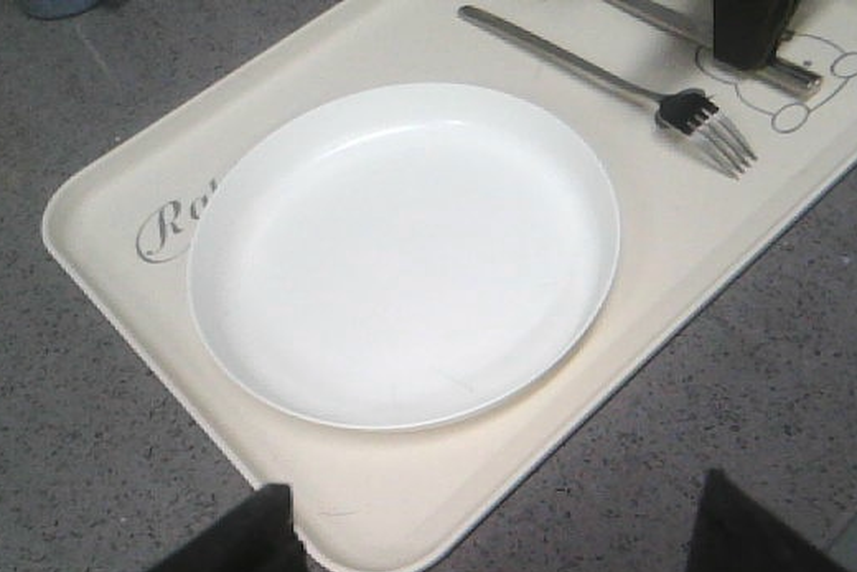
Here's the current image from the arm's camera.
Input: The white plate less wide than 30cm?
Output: Yes
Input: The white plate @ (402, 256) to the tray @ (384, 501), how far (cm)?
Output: 11.6cm
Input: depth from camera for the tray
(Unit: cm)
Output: 30.5cm
